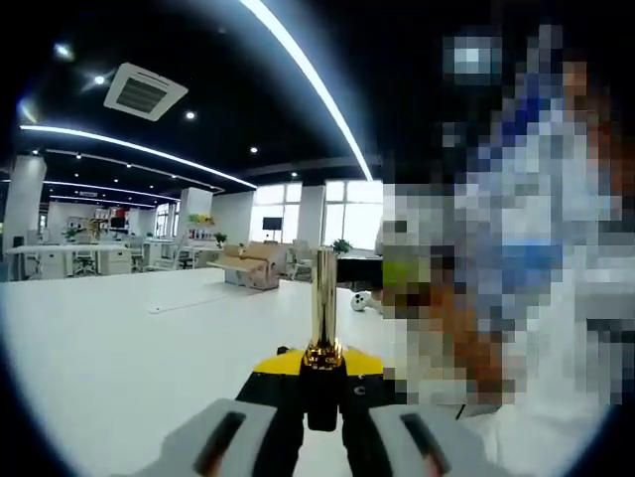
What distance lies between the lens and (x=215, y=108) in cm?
232.8

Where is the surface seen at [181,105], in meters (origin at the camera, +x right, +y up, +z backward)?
(-2.093, 2.148, -2.008)

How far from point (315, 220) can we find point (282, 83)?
3.620m

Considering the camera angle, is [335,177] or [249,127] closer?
[249,127]

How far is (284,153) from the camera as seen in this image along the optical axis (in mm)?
4120

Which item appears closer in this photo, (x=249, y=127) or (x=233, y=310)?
(x=233, y=310)

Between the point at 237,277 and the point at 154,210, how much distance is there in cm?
731.1

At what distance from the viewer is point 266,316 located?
55.2 cm

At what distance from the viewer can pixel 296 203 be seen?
18.321ft

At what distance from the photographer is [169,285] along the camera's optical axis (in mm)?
699

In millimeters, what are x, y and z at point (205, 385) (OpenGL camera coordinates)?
(-168, -195, -223)

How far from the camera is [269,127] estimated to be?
3.096 metres

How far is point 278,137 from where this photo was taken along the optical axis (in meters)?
3.442

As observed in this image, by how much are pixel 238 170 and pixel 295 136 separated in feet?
7.341

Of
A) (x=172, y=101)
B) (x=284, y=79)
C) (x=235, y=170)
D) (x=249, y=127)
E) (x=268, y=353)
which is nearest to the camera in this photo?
(x=268, y=353)

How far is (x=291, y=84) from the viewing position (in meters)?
2.045

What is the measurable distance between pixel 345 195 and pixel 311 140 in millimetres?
1873
